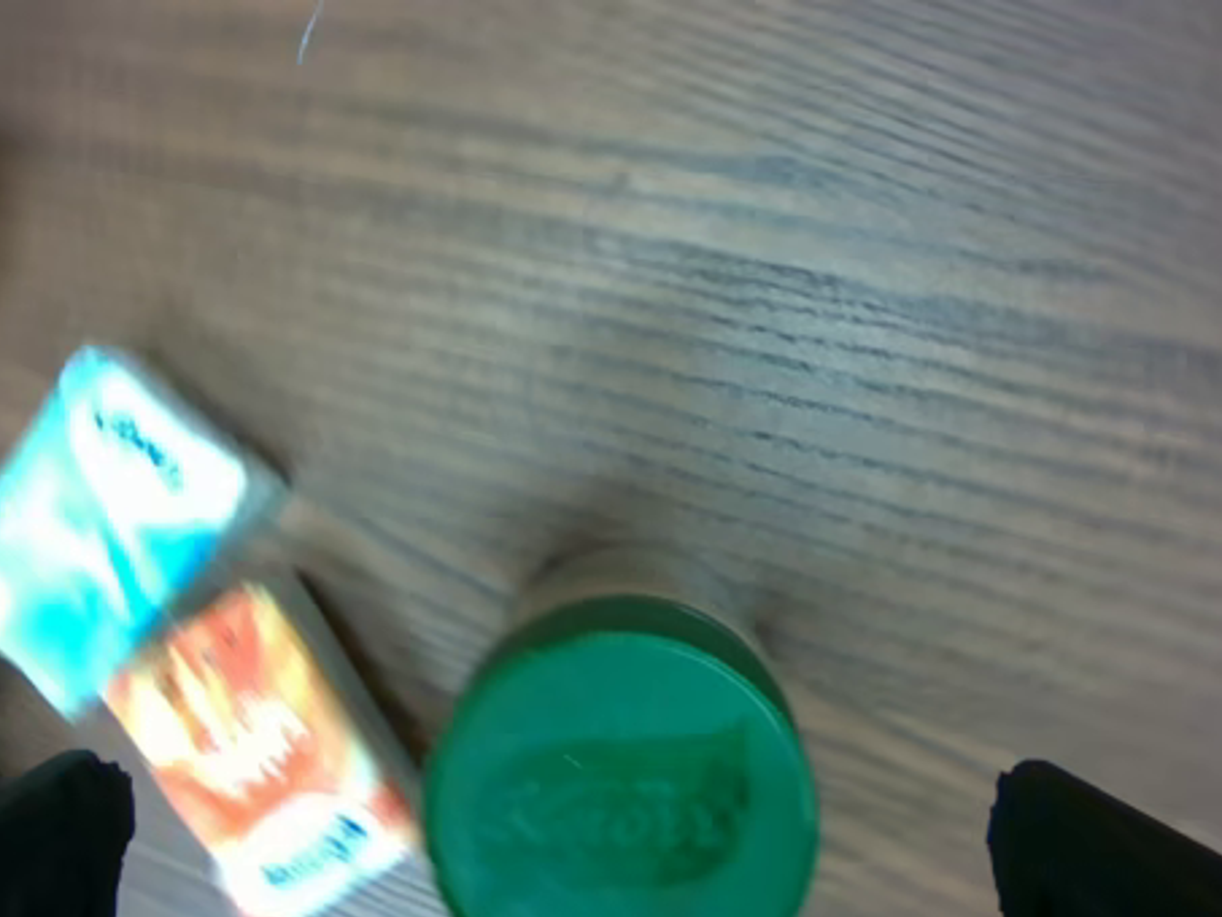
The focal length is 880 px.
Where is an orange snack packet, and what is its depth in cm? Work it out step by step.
Location: (233, 702)
Edges: (188, 620), (354, 885)
Apparent size = √((354 − 188)² + (885 − 620)²) = 313 px
Physical size ≈ 7.5 cm
Depth = focal length × physical size / apparent size = 880 × 7.5 / 313 = 21.1 cm
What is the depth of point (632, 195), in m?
0.22
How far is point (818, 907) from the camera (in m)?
0.23
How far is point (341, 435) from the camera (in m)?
0.23
